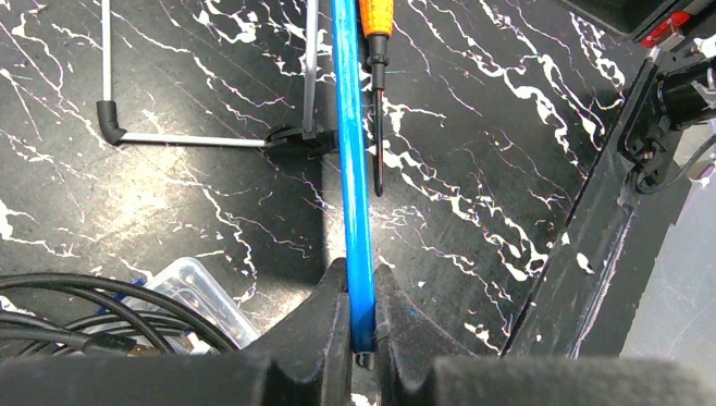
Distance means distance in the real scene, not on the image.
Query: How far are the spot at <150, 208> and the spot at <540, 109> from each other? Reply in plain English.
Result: Looks like 0.348 meters.
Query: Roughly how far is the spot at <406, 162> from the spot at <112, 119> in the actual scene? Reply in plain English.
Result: Just about 0.208 meters.
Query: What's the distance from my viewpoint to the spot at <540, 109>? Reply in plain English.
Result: I'd estimate 0.443 meters.
